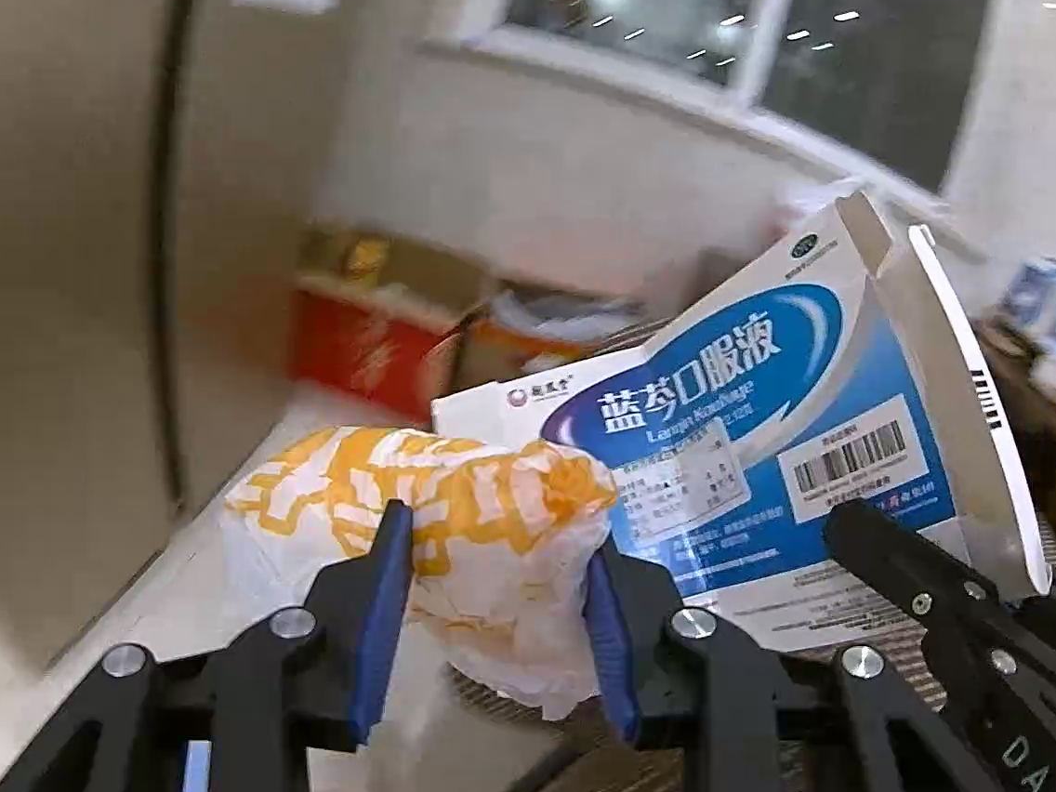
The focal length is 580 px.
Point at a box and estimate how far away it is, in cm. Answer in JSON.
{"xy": [378, 303], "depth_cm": 128.3}
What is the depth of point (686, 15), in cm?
117.9
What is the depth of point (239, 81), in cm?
74.7
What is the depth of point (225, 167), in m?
0.813
